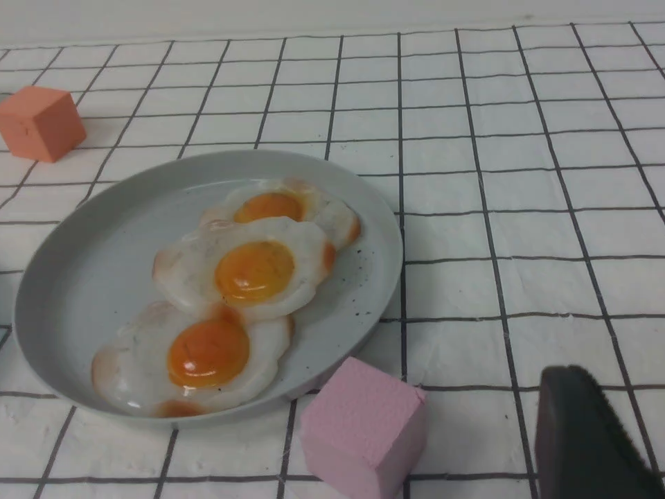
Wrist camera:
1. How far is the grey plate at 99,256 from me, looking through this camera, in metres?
0.347 metres
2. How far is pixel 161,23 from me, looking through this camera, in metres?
0.550 metres
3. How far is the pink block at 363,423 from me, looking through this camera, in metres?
0.220 metres
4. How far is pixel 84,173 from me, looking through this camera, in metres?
0.417 metres
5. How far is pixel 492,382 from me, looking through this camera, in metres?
0.264 metres
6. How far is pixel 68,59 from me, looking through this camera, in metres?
0.544 metres
